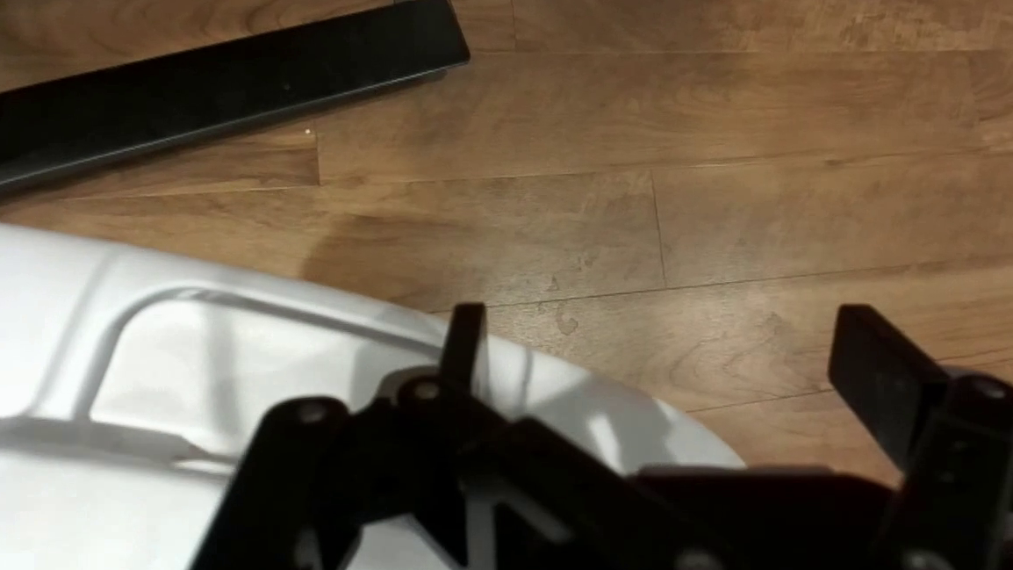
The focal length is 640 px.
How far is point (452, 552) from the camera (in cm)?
10.6
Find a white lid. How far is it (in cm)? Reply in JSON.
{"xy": [180, 362], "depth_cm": 14.1}
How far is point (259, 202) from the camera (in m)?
0.699
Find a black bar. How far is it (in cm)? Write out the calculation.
Location: (224, 89)
Opposite edges: (202, 47), (225, 132)
Span in the image = sqrt((225 - 202)**2 + (132 - 47)**2) = 88 px
Real span ~ 8.5 cm
Depth = focal length * real span / span in the image = 640 * 8.5 / 88 = 61.8 cm
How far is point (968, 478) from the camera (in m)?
0.087
